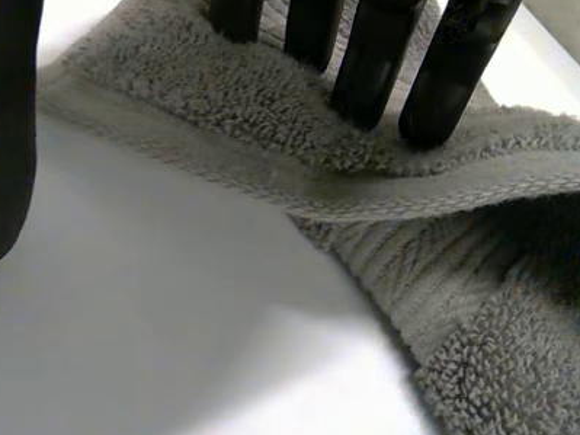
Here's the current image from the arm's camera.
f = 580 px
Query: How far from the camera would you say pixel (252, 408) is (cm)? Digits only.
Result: 10.9
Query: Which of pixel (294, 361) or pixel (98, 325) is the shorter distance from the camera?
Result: pixel (98, 325)
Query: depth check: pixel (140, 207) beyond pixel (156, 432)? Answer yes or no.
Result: yes
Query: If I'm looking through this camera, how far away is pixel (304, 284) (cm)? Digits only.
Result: 13.2
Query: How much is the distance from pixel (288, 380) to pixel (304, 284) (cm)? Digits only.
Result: 2.4
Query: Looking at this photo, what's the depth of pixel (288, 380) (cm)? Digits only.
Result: 11.6
